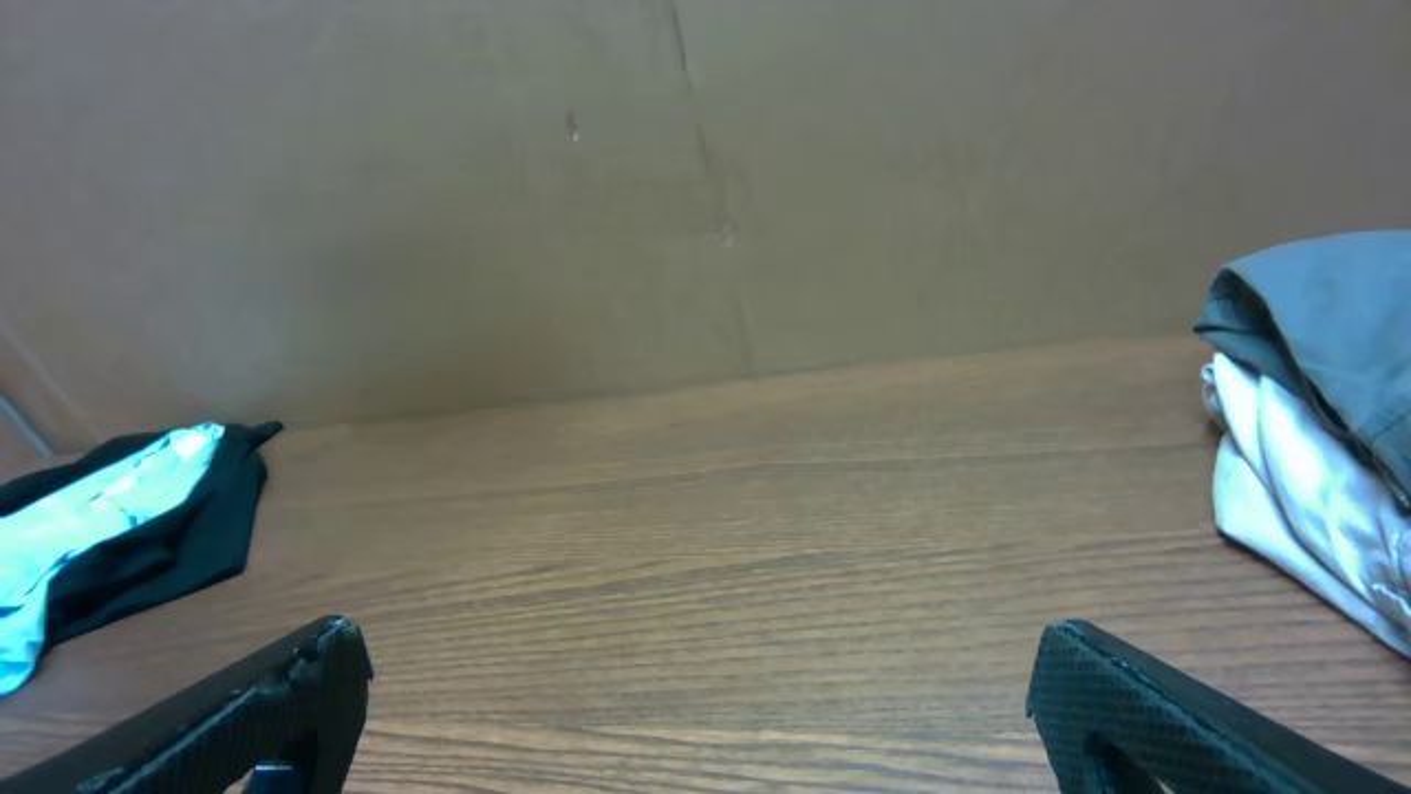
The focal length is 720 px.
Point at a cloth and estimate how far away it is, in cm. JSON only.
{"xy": [1306, 506], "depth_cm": 30.8}
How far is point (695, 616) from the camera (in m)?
0.384
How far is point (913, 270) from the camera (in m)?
0.575
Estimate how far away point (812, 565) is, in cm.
39.9
